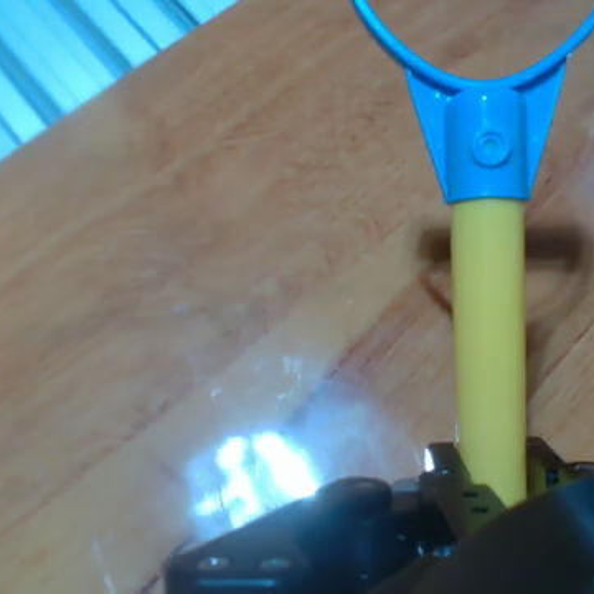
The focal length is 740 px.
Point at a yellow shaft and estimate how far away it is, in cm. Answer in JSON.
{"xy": [489, 220], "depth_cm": 17.1}
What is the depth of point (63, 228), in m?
0.375
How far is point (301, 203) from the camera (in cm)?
37.7
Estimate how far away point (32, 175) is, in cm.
38.6
